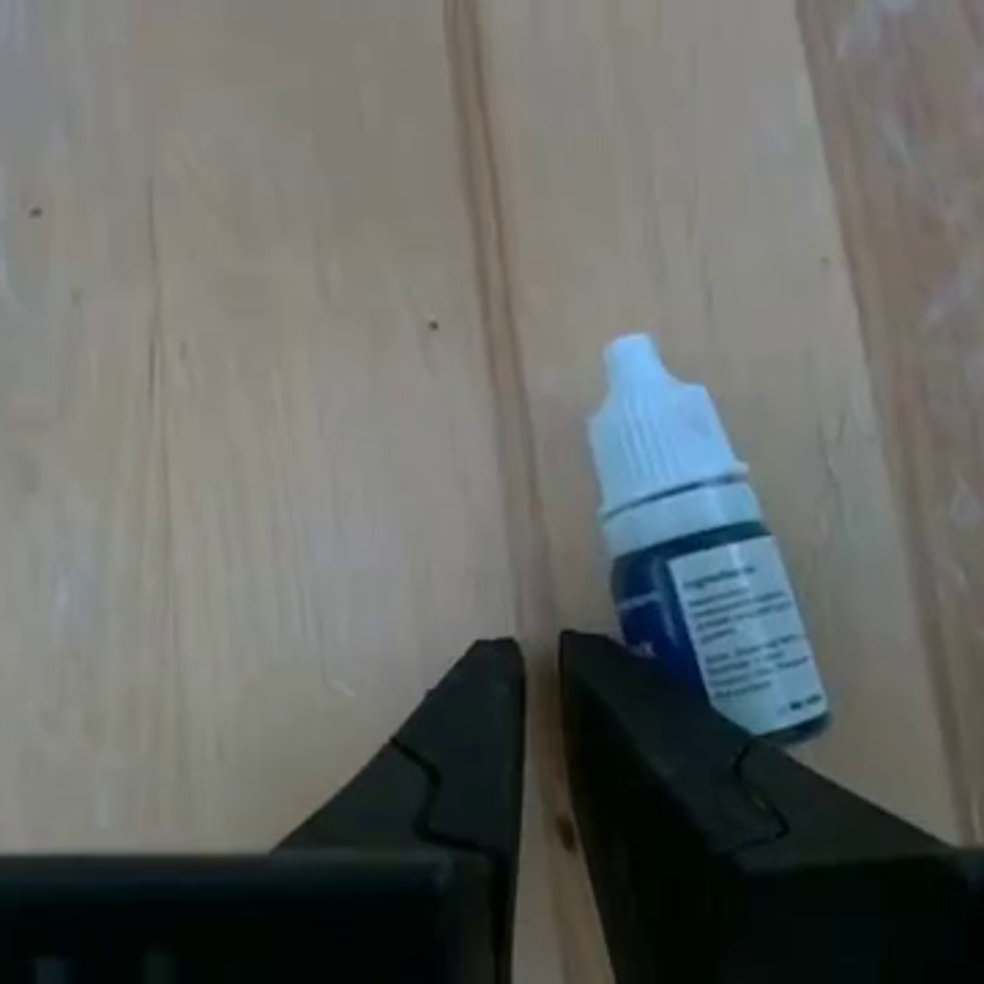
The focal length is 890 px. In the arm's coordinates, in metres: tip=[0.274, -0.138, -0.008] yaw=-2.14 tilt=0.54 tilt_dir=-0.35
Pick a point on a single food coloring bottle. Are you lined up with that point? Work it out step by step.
Single food coloring bottle: at (698, 558)
Where the gripper would land: (532, 656)
Gap right in the image: about 0.018 m
Gap up in the image: about 0.010 m
Image right, in the arm's axes = (cos(yaw), sin(yaw)) = (cos(-2.14), sin(-2.14)) = (-0.539, -0.842)
Image up, in the arm's axes = (-sin(yaw), cos(yaw)) = (0.842, -0.539)
Move = gap right * image right + gap up * image up = 0.018 * (-0.539, -0.842) + 0.010 * (0.842, -0.539) = (-0.001, -0.021) m
Target = tip + move = (0.274, -0.138) + (-0.001, -0.021) = (0.273, -0.159) m
Distance to move = sqrt((-0.001)^2 + (-0.021)^2) = 0.021 m
Lined up (within 0.02 m)? 0.021 >= 0.02, so no
